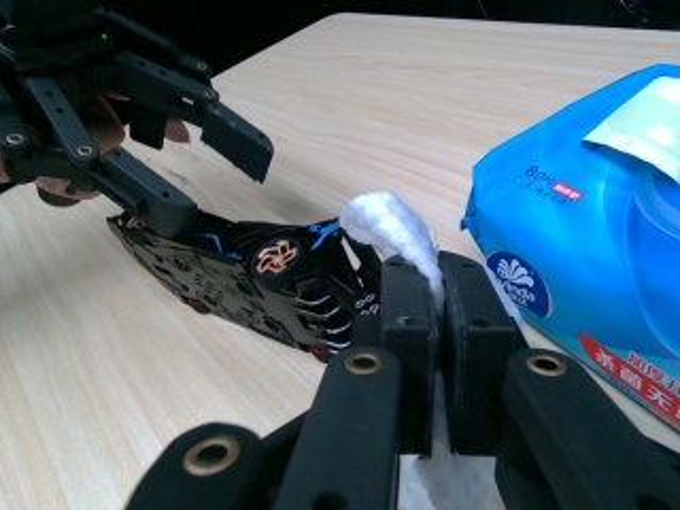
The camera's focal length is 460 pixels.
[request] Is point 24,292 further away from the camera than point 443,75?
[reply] no
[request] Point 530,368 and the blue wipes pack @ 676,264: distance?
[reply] 9.6 centimetres
